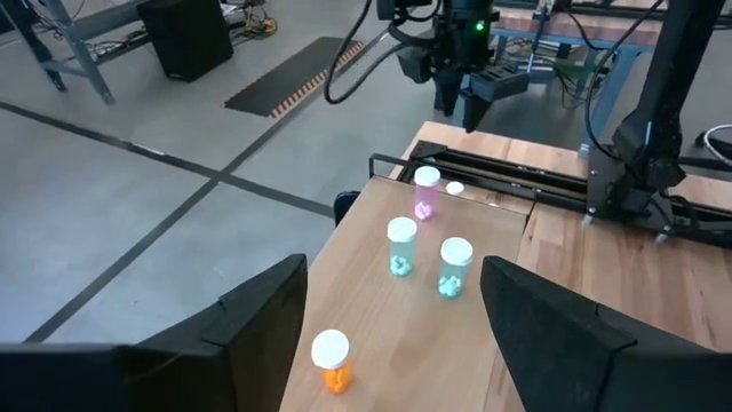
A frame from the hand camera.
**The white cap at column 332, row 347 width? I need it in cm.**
2.5 cm.

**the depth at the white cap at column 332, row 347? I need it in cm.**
26.1 cm.

